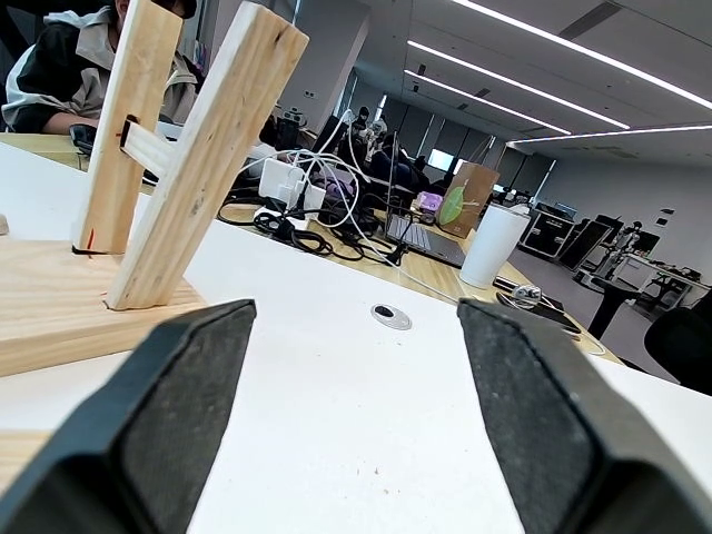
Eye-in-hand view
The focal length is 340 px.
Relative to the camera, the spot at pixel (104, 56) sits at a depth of 93.2cm.
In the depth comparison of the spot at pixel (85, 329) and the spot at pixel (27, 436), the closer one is the spot at pixel (27, 436).
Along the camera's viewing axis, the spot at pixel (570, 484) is 5.6cm out.
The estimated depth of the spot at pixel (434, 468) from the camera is 24.3cm.
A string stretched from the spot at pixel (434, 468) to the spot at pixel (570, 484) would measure 21.2cm.
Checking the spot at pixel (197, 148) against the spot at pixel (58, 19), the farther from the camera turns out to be the spot at pixel (58, 19).
